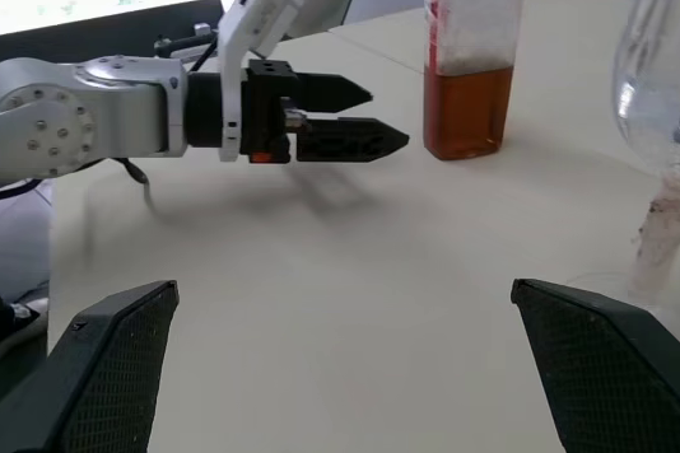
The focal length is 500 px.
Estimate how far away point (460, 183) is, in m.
0.351
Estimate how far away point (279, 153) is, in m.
0.327
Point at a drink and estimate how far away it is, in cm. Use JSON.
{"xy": [464, 106], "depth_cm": 35.0}
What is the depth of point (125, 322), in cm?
7.7
